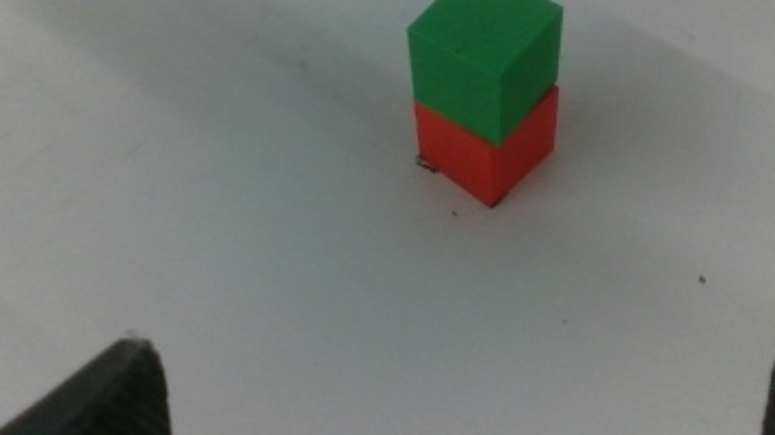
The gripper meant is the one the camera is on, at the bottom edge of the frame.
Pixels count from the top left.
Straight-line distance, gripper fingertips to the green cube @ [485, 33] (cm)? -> 31.0
